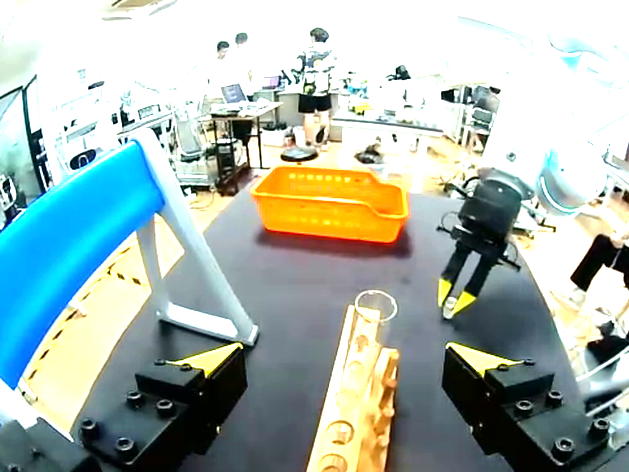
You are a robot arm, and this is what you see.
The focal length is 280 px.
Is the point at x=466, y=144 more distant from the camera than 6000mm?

no

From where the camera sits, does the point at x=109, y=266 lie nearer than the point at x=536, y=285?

no

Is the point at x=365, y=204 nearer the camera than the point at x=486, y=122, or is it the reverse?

The nearer to the camera, of the point at x=365, y=204 and the point at x=486, y=122, is the point at x=365, y=204.

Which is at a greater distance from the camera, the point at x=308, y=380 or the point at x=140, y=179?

Measured from the camera, the farther of the point at x=308, y=380 and the point at x=140, y=179 is the point at x=308, y=380.

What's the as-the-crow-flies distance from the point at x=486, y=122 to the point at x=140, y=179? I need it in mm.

The point at x=486, y=122 and the point at x=140, y=179 sit about 3867mm from each other.

